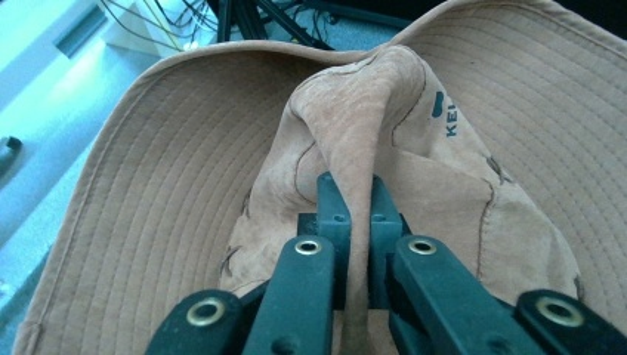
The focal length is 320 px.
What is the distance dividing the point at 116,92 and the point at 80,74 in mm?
310

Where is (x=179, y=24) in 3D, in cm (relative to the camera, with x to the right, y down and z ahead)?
(-61.6, -70.5, 146.6)

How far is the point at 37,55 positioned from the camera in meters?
1.04

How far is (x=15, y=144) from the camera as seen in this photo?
1.47 meters

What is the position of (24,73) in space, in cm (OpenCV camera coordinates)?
(-93.5, -33.8, 103.1)

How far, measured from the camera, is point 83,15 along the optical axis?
110.6 cm

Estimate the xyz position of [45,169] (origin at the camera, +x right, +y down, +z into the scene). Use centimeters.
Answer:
(-116.3, -3.7, 137.8)

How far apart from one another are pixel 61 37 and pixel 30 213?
2.342 feet

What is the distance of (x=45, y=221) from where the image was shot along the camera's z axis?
1254mm

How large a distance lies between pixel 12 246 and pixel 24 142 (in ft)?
1.74

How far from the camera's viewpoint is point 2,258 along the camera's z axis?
1214 mm

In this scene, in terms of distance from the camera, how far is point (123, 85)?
4.997 feet

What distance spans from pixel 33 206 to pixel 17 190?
14.7cm

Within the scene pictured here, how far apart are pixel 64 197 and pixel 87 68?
74.4 centimetres

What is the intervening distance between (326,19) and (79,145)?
3.998 feet

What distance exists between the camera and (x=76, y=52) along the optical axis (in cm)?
113.0

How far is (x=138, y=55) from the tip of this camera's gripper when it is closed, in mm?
1842

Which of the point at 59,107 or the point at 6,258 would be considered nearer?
the point at 6,258

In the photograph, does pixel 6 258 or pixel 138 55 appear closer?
pixel 6 258

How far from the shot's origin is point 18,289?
114.0 cm

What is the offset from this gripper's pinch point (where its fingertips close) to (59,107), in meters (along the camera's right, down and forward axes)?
(-1.243, -0.350, 1.432)

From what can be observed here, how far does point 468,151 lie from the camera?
168 millimetres

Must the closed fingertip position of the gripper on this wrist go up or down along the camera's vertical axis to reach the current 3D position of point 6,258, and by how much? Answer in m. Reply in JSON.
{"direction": "down", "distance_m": 0.297}
